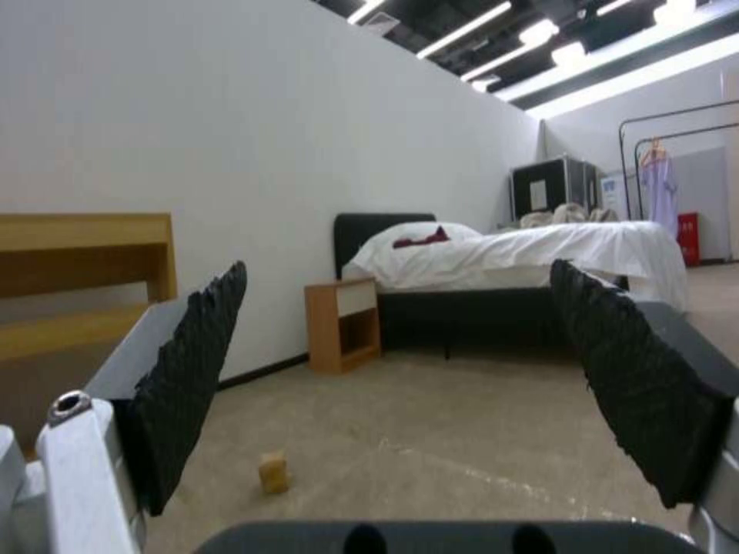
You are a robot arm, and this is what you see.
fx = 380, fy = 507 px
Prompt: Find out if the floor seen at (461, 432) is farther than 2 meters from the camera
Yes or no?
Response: No

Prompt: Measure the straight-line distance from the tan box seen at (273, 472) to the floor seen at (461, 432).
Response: Straight line: 0.68 meters.

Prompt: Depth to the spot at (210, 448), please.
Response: It's 1.56 meters away.

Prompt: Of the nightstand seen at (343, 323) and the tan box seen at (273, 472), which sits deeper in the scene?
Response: Looks like the nightstand.

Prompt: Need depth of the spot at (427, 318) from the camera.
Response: About 2.49 meters from the camera.

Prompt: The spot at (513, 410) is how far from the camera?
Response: Somewhere near 1.51 meters.

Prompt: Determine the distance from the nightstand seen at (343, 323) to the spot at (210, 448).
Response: Around 1.09 meters.

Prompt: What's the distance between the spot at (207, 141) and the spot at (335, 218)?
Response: Around 1.07 meters.

